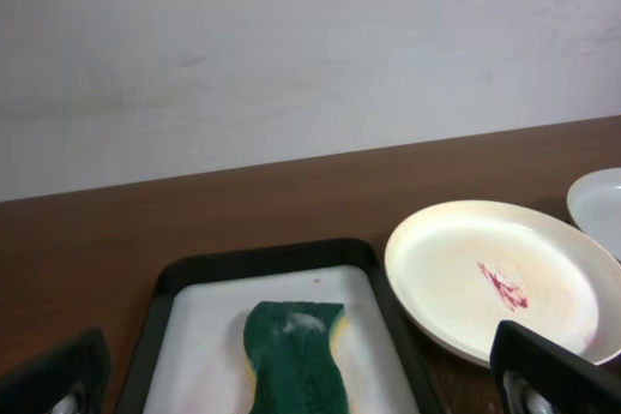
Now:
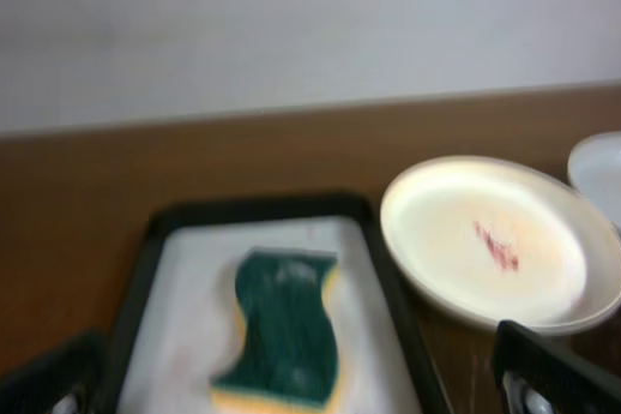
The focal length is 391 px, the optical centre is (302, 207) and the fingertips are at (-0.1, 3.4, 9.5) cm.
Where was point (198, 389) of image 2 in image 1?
out of view
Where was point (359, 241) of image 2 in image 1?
[365, 290]
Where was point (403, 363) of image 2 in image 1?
out of view
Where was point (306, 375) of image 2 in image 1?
out of view
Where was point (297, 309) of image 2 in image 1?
[306, 360]
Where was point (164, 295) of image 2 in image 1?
[174, 354]
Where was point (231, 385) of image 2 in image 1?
out of view
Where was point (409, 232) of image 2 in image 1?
[414, 276]
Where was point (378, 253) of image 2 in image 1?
[384, 300]
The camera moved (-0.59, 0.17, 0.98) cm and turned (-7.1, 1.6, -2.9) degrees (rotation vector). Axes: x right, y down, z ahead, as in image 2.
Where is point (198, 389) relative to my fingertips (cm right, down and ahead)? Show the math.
Match in image 1: out of view, so can't triangulate
Estimated depth ~ 23.8 cm
Right of the camera = (x - centre x) * depth / focal length = (198 - 302) * 23.8 / 391 = -6.3 cm
Down from the camera = (y - centre y) * depth / focal length = (389 - 207) * 23.8 / 391 = 11.1 cm
From the fingertips = (right, down, depth) - fingertips = (-6.3, 11.1, 23.8) - (-0.1, 3.4, 9.5) = (-6.2, 7.7, 14.3) cm
Between the fingers? no
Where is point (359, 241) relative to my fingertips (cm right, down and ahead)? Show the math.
Match in image 1: (365, 290)
Lens distortion: small
Corrected for the turn = (365, 290) rotated by (7.1, -1.6, 2.9) degrees = (350, 243)
Disparity in x = 350 - 359 = -9 px, too small to triangulate
Estimated depth ~ 33.9 cm
Right of the camera = (x - centre x) * depth / focal length = (359 - 302) * 33.9 / 391 = 4.9 cm
Down from the camera = (y - centre y) * depth / focal length = (241 - 207) * 33.9 / 391 = 2.9 cm
From the fingertips = (right, down, depth) - fingertips = (4.9, 2.9, 33.9) - (-0.1, 3.4, 9.5) = (5.0, -0.5, 24.4) cm
Between the fingers? no
